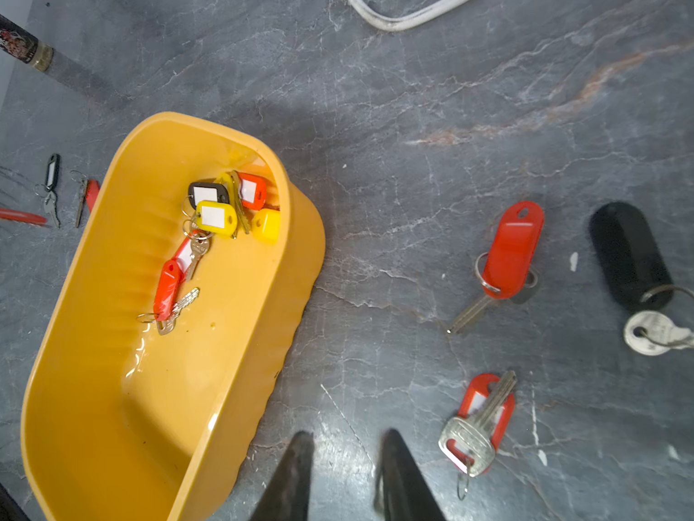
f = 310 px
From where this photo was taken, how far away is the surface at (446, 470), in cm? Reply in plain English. The distance between the lens and the surface at (446, 470) is 16.0cm.
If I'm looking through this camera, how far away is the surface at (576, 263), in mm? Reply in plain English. In camera coordinates, the surface at (576, 263) has a depth of 152mm.
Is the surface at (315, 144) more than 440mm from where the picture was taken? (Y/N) N
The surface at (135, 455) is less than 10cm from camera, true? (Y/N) N
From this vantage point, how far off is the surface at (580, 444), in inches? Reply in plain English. The camera is separated from the surface at (580, 444) by 5.5in.
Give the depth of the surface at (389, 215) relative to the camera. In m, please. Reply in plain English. The surface at (389, 215) sits 0.195m from the camera.
